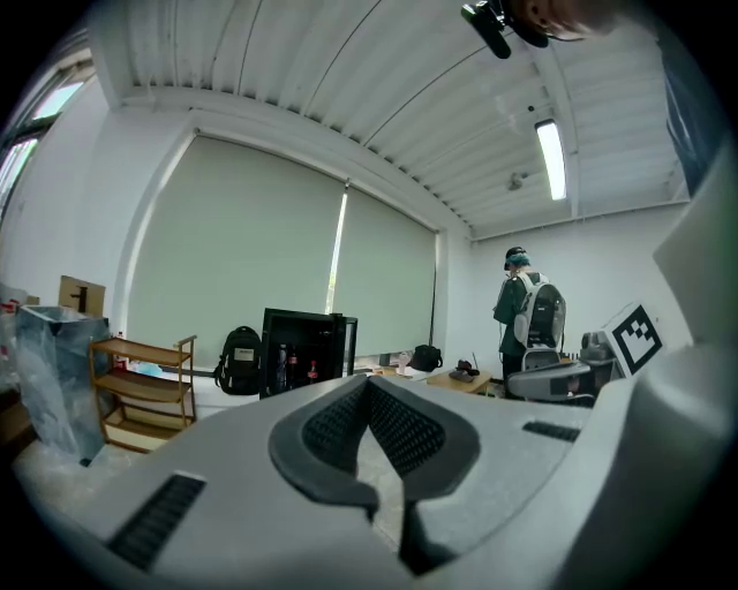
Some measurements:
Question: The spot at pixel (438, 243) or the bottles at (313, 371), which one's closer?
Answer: The bottles at (313, 371) is closest.

